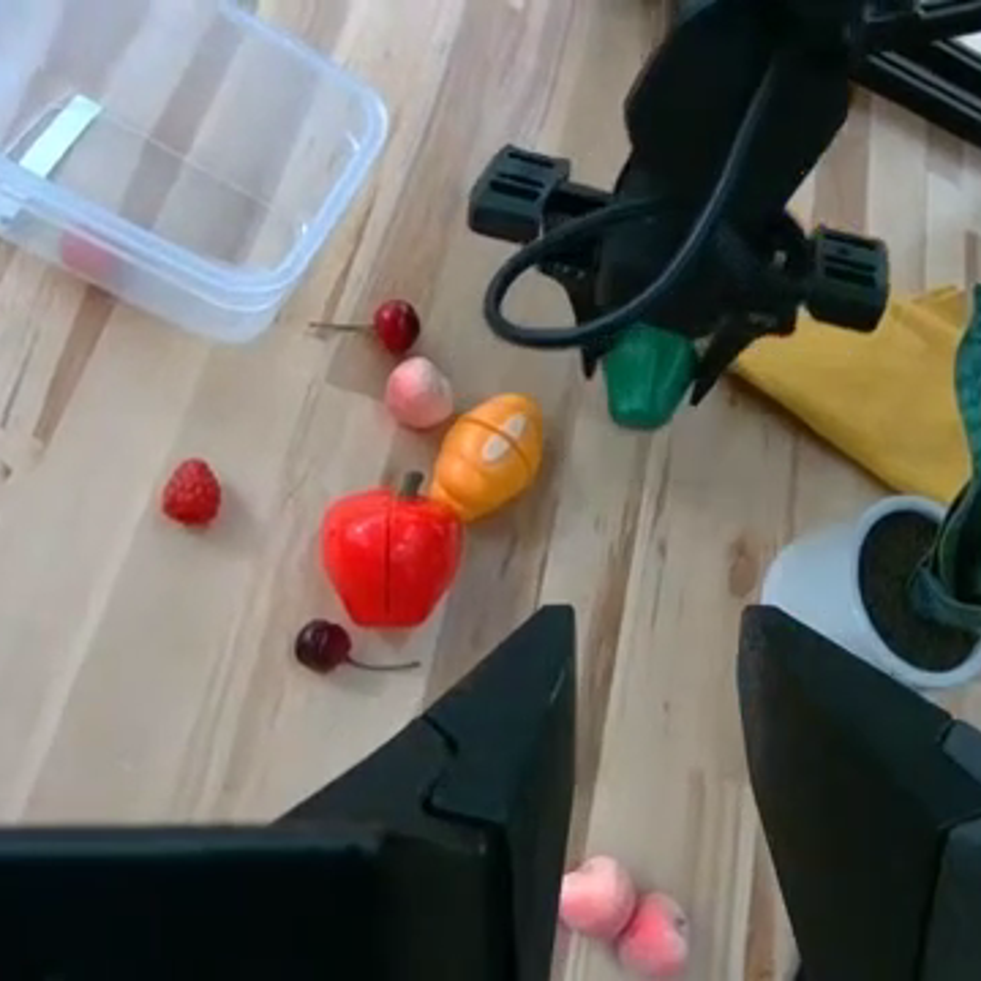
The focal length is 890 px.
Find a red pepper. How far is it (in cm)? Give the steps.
Location: (396, 532)
Edge pixels: (329, 580), (462, 531)
Apparent size = √((462 - 329)² + (580 - 531)²) = 142 px
Physical size ≈ 5.8 cm
Distance = focal length × physical size / apparent size = 890 × 5.8 / 142 = 36.4 cm
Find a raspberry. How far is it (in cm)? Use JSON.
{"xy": [194, 489], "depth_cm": 36.3}
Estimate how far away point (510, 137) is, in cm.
50.9
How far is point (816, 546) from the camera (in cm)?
45.2
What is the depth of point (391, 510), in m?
0.36
